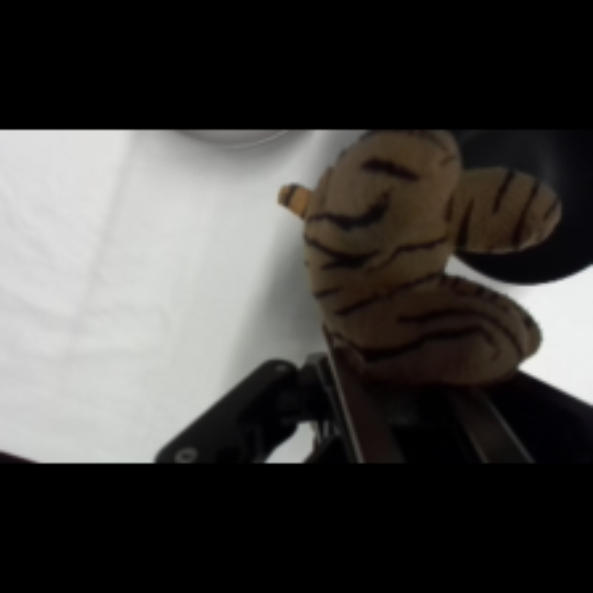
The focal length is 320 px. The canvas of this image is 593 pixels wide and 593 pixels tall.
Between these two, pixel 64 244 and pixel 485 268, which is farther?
pixel 64 244

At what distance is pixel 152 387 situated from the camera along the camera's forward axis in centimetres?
33.6

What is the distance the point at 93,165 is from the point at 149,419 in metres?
0.26

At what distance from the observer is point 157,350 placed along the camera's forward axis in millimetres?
329

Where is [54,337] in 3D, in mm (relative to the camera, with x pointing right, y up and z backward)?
(-246, -37, -323)

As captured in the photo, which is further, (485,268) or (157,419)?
(157,419)

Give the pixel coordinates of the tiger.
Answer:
(403, 284)

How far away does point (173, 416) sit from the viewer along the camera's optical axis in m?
0.34

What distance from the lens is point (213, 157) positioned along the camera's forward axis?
0.29 meters

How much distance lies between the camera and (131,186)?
29.8 cm

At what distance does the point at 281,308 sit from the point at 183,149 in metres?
0.17

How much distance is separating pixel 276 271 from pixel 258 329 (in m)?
0.06

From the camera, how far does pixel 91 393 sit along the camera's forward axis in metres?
0.34

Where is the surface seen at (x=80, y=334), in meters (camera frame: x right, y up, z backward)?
(-0.219, -0.035, -0.323)

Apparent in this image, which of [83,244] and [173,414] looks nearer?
[83,244]

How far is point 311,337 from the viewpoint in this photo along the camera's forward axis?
330 mm

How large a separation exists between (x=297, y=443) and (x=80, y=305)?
26.6 cm

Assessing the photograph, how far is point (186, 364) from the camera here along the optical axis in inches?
13.08
